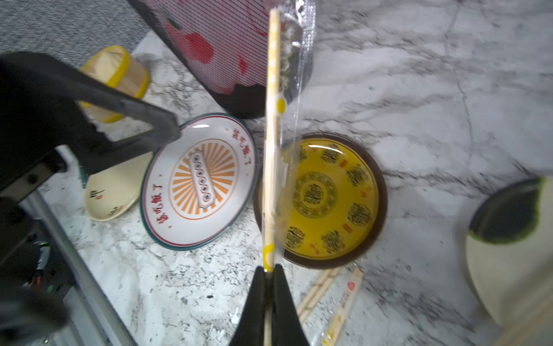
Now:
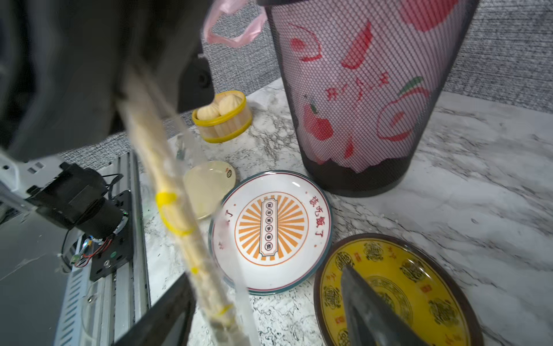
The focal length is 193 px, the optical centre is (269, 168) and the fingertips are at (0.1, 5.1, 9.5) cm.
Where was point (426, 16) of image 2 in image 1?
out of view
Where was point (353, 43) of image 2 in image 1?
out of view
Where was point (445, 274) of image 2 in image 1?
[353, 144]
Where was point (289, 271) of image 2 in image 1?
[231, 208]
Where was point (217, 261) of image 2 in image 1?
[160, 236]
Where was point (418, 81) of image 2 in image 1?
out of view
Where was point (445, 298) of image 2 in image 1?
[357, 163]
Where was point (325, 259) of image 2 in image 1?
[257, 181]
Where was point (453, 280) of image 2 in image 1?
[360, 146]
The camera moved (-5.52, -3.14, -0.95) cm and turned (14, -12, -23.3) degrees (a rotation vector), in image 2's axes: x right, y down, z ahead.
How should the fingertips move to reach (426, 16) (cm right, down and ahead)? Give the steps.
Same point in image 1: out of view, so can't triangulate
Estimated depth ≈ 15.8 cm
Right of the camera ≈ 13.0 cm
Down from the camera ≈ -11.6 cm
From the fingertips = (right, down, depth) - fingertips = (13.0, -11.6, 15.8) - (0.1, 5.1, 9.5) = (12.9, -16.7, 6.3) cm
Would the fingertips close on that exact spot? no
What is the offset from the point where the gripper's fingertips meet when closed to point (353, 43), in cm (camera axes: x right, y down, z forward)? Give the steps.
Same point in image 1: out of view, so can't triangulate
Estimated depth ≈ 17.4 cm
Right of the camera ≈ 7.6 cm
Down from the camera ≈ -10.5 cm
From the fingertips = (right, down, depth) - fingertips = (7.6, -10.5, 17.4) - (0.1, 5.1, 9.5) = (7.5, -15.6, 7.9) cm
Would the fingertips close on that exact spot? no
